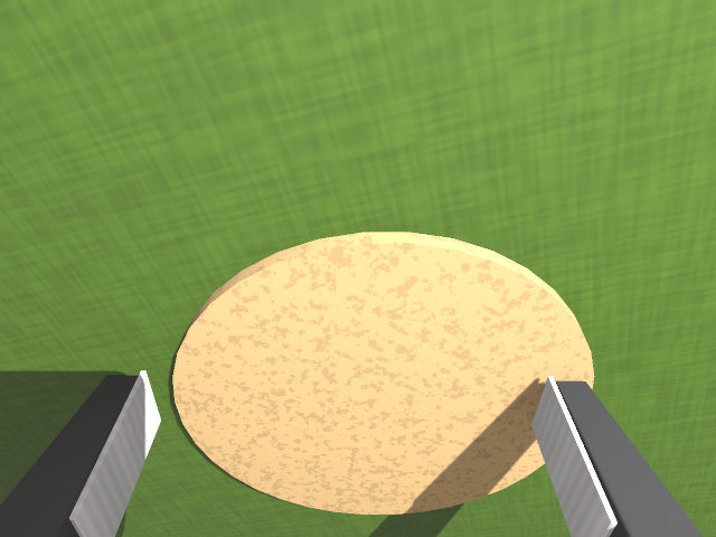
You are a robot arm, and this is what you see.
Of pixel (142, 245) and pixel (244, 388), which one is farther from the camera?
pixel (244, 388)

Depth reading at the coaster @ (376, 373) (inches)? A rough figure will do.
5

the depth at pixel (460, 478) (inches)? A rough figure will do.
6

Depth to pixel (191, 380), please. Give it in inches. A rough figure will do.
5

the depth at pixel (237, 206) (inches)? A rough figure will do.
4

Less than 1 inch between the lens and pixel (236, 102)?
No.

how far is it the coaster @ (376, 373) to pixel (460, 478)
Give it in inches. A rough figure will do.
2

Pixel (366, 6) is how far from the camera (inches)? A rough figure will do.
3

